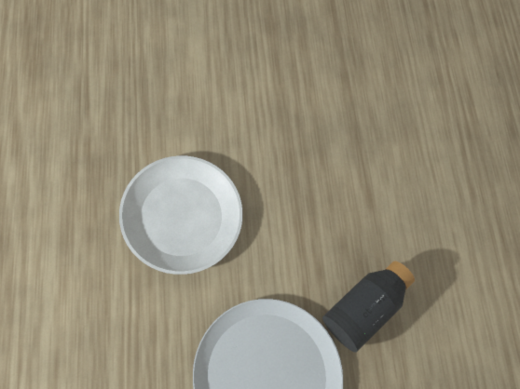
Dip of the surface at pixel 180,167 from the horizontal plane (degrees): 33 degrees
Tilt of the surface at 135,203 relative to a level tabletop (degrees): 31 degrees
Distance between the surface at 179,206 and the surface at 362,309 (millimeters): 230 mm
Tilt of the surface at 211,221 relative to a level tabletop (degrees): 0 degrees
